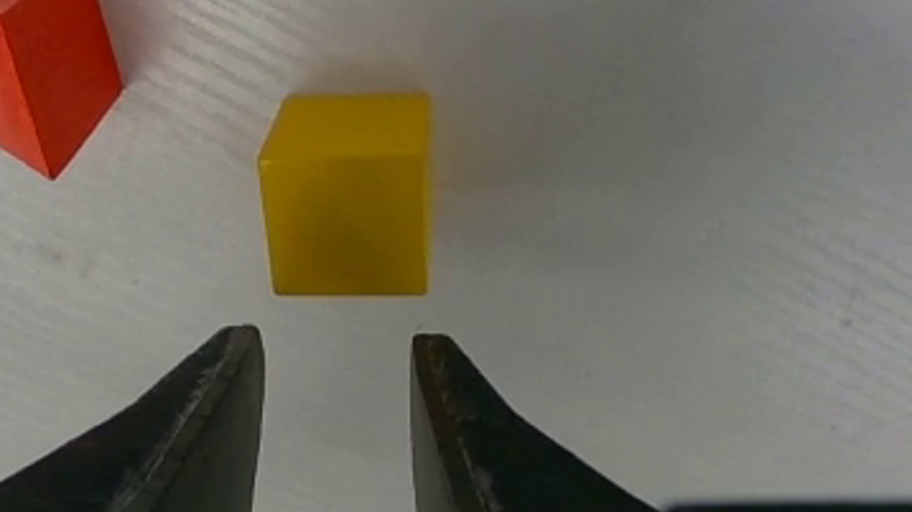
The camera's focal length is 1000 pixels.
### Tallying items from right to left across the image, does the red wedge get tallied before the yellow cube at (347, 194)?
no

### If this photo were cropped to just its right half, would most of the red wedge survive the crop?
no

